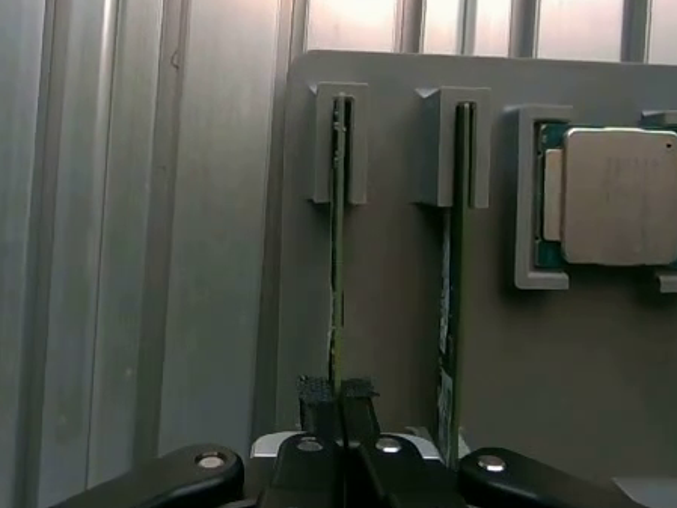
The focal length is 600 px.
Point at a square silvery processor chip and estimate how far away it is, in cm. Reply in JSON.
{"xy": [615, 195], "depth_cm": 18.5}
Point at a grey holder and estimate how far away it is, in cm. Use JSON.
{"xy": [398, 303], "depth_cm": 19.5}
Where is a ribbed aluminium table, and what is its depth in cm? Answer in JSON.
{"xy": [6, 184], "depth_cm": 19.8}
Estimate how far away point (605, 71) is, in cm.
20.0
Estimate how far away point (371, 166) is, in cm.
19.6
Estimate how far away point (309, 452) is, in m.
0.097
